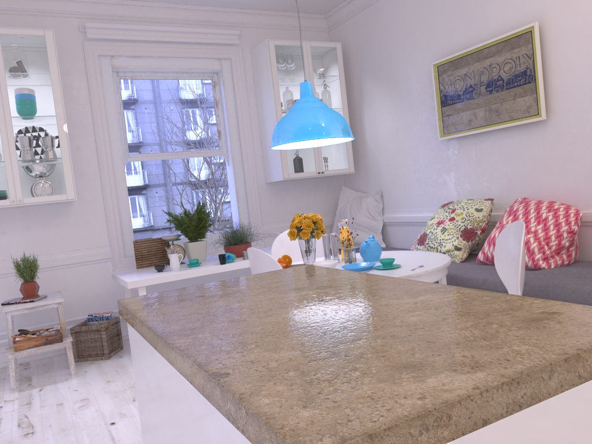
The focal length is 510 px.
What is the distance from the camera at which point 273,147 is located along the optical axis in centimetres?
347

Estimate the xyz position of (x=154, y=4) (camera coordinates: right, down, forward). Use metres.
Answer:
(-1.27, -1.94, 4.58)

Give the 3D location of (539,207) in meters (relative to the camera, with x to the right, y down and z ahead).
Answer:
(1.54, -0.09, 3.23)

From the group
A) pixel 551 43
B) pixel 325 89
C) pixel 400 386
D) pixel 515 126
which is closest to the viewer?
pixel 400 386

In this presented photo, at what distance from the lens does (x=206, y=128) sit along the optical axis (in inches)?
198

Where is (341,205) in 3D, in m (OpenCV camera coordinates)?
(0.48, -0.17, 5.35)

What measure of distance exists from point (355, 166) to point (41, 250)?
121 inches

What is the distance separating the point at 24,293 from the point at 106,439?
166 centimetres

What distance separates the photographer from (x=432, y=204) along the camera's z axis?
4.44m

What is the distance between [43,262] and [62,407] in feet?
5.17

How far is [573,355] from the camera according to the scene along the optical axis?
2.27 ft

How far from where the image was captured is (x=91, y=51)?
439cm

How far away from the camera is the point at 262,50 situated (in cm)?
485

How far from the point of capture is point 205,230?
419cm

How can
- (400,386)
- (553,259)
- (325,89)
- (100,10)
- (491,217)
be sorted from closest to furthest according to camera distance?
(400,386), (553,259), (491,217), (100,10), (325,89)

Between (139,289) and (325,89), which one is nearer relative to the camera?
(139,289)

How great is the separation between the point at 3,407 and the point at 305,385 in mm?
3159

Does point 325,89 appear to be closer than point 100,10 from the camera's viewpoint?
No

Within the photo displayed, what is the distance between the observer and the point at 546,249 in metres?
3.04

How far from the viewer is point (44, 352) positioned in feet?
13.8

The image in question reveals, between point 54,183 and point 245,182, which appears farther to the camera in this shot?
point 245,182

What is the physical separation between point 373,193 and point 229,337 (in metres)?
4.33

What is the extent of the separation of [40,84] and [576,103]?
3.75m
